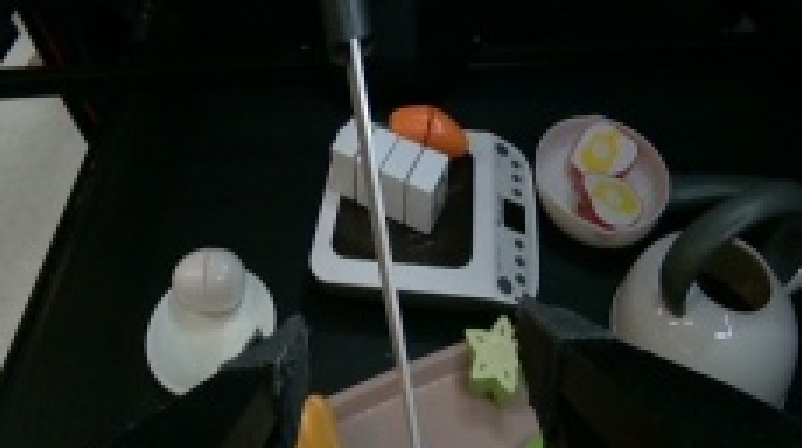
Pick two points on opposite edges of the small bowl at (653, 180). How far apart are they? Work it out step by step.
Physical size ≈ 12.6 cm
Edge pixels: (537, 182), (667, 182)
Size in pixels = 667 - 537 = 130 px
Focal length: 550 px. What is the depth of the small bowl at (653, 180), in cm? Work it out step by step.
Distance = focal length · physical size / size in pixels = 550 · 12.6 / 130 = 53.3 cm
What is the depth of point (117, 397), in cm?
43.3
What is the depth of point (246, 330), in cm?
45.0
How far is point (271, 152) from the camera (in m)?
0.597
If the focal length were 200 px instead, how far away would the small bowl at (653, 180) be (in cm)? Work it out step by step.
Distance = focal length · physical size / size in pixels = 200 · 12.6 / 130 = 19.4 cm
